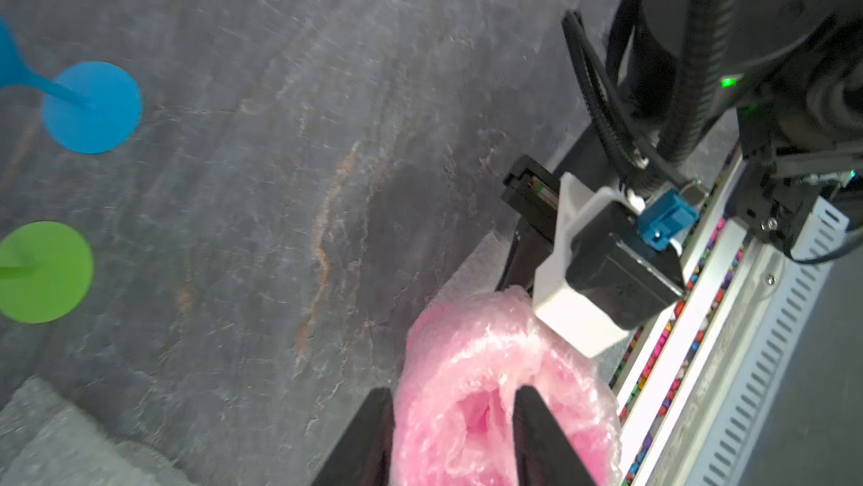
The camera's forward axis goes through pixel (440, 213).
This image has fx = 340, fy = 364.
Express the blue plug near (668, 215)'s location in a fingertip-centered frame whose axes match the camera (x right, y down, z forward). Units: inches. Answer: 3.0, -2.0, 0.9
